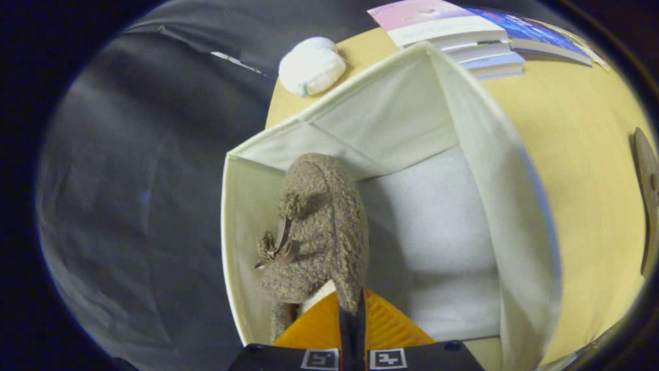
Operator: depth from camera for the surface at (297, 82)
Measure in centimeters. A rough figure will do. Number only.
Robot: 37
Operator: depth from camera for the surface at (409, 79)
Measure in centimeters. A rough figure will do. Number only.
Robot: 12
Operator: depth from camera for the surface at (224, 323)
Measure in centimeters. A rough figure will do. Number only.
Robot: 38
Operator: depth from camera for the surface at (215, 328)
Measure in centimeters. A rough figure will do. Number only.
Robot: 35
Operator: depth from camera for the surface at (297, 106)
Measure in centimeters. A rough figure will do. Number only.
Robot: 46
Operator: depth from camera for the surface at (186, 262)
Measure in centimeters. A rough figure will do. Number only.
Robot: 38
